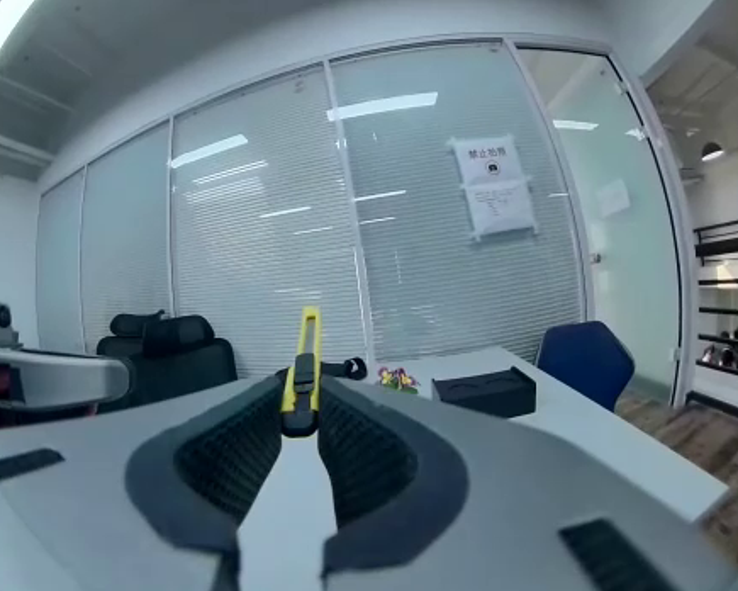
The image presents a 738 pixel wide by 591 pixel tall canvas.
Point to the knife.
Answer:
[302, 365]

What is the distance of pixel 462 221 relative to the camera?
1133 millimetres

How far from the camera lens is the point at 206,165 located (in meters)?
1.126

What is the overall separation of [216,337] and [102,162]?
1758mm

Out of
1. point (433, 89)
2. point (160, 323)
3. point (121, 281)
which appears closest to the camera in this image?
point (160, 323)

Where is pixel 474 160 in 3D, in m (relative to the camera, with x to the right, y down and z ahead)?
(0.517, -0.602, 1.101)

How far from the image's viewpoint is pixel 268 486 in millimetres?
421

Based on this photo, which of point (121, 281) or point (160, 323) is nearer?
point (160, 323)

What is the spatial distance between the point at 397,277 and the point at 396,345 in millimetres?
302

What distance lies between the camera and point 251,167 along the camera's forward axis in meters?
1.125

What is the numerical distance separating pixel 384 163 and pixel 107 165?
2055 mm

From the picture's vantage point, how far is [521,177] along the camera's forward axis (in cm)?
110.1

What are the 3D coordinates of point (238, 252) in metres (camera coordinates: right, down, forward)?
(-0.650, -0.209, 1.157)

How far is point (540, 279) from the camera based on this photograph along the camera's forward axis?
113.8cm

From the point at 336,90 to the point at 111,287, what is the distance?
1.931 meters

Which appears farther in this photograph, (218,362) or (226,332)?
(226,332)

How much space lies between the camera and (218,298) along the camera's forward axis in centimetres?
117.5

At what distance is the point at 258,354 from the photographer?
1.189 meters
